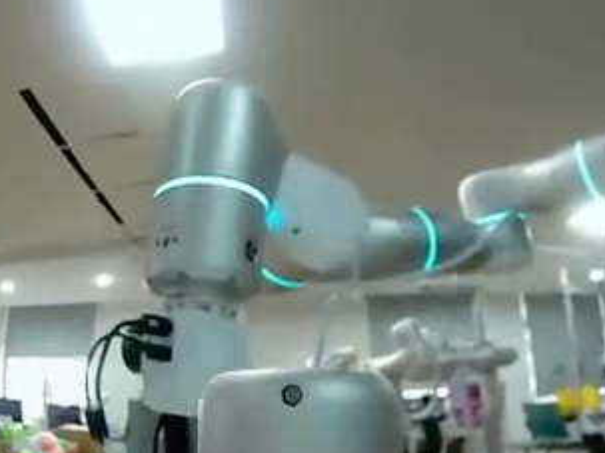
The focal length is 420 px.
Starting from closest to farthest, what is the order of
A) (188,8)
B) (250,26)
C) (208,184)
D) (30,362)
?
(208,184) → (188,8) → (250,26) → (30,362)

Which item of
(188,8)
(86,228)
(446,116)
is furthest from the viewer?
(86,228)

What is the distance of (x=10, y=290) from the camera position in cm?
432.0

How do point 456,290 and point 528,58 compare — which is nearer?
point 528,58

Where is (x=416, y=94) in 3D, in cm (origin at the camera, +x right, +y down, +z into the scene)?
(66.3, -81.2, 239.6)

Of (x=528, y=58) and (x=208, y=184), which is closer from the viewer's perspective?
(x=208, y=184)

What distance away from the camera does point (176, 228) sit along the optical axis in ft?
1.009

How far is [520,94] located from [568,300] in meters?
3.237

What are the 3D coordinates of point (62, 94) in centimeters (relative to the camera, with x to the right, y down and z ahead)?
(-136.0, -83.6, 210.2)

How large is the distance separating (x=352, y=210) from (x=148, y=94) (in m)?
2.183

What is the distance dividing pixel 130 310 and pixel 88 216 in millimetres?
1724

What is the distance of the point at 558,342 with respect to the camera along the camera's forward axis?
4.400 meters

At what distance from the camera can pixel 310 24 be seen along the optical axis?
1944mm

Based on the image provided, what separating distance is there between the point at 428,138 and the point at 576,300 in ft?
10.668

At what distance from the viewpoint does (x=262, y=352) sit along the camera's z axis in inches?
181.42

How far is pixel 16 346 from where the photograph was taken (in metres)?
4.412

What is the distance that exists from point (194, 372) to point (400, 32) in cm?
211.8

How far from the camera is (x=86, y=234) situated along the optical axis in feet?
11.994

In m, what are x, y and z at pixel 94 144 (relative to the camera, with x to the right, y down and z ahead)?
(-1.366, -0.605, 2.567)

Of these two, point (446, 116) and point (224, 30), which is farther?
point (446, 116)

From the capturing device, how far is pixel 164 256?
30.3 cm

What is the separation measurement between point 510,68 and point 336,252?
226.7 centimetres

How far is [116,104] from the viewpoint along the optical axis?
2.278 m
